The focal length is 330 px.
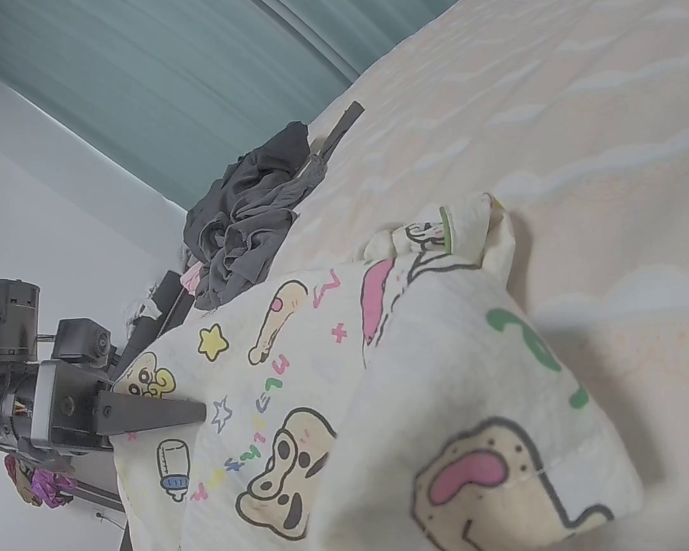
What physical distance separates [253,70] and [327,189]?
1.46m

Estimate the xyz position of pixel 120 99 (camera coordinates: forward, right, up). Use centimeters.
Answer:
(173.2, -135.2, 109.8)

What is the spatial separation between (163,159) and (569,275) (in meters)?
2.48

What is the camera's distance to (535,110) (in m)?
0.18

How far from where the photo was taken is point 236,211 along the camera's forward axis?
577 millimetres

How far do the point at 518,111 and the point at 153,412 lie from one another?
0.999 ft

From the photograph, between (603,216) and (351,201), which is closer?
(603,216)

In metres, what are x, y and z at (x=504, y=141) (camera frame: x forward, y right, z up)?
(0.187, 0.096, 0.087)

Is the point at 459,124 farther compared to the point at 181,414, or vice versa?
the point at 459,124

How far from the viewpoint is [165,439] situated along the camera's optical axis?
0.594 ft

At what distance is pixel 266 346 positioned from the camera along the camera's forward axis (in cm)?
19.7

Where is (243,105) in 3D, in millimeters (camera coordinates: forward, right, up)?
(1676, -542, 908)

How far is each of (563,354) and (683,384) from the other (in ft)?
0.12

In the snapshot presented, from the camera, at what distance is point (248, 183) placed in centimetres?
62.8

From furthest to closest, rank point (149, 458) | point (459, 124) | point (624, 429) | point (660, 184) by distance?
1. point (459, 124)
2. point (149, 458)
3. point (660, 184)
4. point (624, 429)

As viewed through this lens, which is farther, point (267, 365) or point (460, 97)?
point (460, 97)

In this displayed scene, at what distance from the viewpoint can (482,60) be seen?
32.5cm

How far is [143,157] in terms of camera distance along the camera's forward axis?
207.2 cm

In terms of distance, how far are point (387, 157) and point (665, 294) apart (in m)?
0.30

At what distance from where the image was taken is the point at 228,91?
1.62 m

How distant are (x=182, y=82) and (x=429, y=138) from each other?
6.172 ft

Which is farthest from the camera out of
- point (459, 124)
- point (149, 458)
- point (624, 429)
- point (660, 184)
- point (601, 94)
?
point (459, 124)

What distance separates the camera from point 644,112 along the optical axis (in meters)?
0.11
